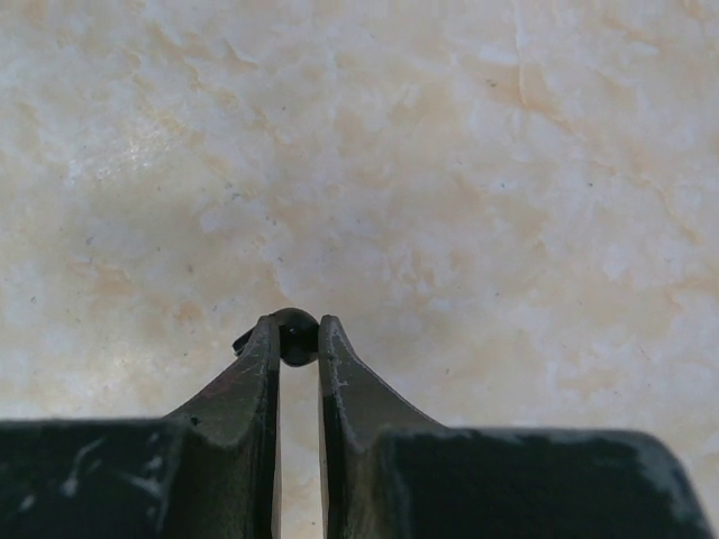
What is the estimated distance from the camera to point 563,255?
0.991 ft

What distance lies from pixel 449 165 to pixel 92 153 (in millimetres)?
215

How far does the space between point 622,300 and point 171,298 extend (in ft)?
0.877

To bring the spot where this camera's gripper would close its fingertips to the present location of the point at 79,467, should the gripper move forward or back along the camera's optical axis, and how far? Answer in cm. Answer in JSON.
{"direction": "back", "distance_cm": 11.6}

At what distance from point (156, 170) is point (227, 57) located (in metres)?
0.082

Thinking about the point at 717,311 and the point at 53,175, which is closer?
the point at 53,175

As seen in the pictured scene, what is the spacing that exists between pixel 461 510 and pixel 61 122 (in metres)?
0.324

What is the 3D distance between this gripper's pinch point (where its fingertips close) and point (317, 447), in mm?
146

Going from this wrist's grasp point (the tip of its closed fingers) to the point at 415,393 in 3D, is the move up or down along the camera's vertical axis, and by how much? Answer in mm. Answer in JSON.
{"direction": "down", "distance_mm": 50}

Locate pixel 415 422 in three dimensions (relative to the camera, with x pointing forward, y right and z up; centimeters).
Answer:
(8.1, 0.9, -2.5)

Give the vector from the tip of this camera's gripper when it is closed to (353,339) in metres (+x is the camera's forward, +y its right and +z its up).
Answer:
(0.133, 0.012, -0.019)

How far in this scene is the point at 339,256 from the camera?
0.286 metres

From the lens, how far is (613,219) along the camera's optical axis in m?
0.309

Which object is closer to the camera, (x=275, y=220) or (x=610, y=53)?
(x=275, y=220)

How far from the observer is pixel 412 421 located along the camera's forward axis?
0.082 metres

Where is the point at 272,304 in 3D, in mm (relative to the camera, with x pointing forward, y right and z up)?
(278, -51, -20)

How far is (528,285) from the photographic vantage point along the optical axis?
29.7 cm

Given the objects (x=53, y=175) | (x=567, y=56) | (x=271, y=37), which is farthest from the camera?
(x=567, y=56)

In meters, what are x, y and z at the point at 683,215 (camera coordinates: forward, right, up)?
(0.315, 0.199, 0.034)

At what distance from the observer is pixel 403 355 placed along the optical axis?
283 mm

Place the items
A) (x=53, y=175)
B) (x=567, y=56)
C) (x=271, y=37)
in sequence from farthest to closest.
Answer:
(x=567, y=56) > (x=271, y=37) > (x=53, y=175)

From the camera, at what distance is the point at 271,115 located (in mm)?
292

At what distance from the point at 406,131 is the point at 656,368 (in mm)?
205

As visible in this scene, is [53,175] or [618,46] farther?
[618,46]

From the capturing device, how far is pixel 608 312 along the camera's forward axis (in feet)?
0.987

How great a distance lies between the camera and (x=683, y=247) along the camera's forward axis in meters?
0.312

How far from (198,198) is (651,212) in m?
0.276
